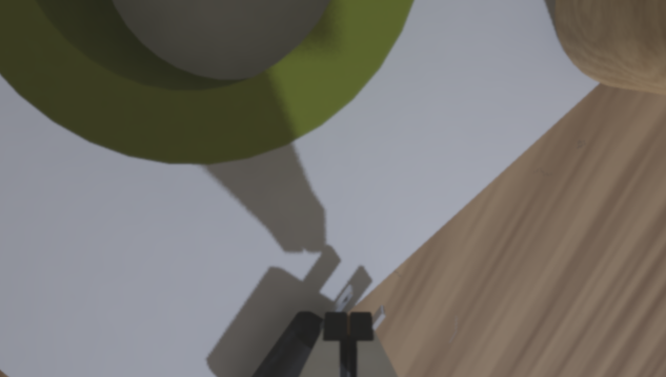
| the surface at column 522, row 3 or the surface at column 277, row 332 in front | The surface at column 522, row 3. |
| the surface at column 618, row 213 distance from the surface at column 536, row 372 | 0.063 m. |
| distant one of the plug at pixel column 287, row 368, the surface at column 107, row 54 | The plug at pixel column 287, row 368. |
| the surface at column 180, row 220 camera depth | 0.196 m. |
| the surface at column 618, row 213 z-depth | 0.191 m. |
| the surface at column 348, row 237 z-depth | 0.195 m. |
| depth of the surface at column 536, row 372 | 0.205 m. |
